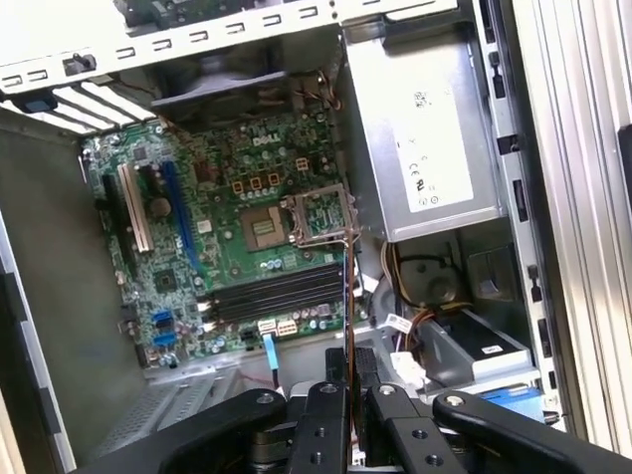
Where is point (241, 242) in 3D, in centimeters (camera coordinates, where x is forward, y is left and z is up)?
(39.7, 7.5, -0.6)

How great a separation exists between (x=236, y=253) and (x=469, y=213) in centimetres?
23.1

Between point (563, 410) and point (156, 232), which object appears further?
point (156, 232)

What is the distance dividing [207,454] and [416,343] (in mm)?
334

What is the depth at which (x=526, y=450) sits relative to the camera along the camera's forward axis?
0.085 m

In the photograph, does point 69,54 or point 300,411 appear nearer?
point 300,411

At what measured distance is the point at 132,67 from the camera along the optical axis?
23.4cm

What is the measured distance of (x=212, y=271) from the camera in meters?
0.398

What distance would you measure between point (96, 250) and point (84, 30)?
22.2cm

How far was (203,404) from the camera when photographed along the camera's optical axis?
1.107 ft

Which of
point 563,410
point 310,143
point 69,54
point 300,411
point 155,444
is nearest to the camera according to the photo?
point 155,444

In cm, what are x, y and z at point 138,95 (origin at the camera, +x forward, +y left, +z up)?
(29.9, 13.5, 10.8)

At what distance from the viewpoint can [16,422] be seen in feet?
0.803

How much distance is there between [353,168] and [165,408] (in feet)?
0.892

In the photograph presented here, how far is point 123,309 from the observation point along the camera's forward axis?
1.289ft

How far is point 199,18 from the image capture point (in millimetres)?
370

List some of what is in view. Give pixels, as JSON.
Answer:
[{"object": "ram", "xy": [346, 288]}]

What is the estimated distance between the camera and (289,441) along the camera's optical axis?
104mm
